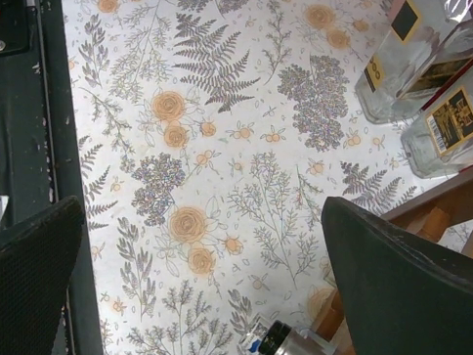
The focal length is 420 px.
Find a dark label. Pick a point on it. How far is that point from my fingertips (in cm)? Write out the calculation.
Where the fingertips would meet: pixel (204, 207), depth ≈ 14.9 cm
Dark label: pixel (453, 125), depth ≈ 39.9 cm
Forward = object depth - fingertip depth = 39.9 - 14.9 = 25.0 cm
Right of the fingertips ≈ 23.6 cm
Down from the fingertips ≈ -4.7 cm
Straight-line distance = √(forward² + right² + down²) = √(25.0² + 23.6² + (-4.7)²) = 34.7 cm
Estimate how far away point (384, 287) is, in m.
0.101
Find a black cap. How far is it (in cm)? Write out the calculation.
Pixel: (279, 332)
Edge pixels: (262, 354), (284, 324)
Size in the image = √((284 - 262)² + (354 - 324)²) = 37 px
True size ≈ 2.5 cm
Depth = focal length · true size / size in the image = 420 · 2.5 / 37 = 28.4 cm
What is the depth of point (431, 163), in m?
0.452
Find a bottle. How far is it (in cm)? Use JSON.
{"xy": [459, 8], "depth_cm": 34.0}
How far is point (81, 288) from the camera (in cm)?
44.8
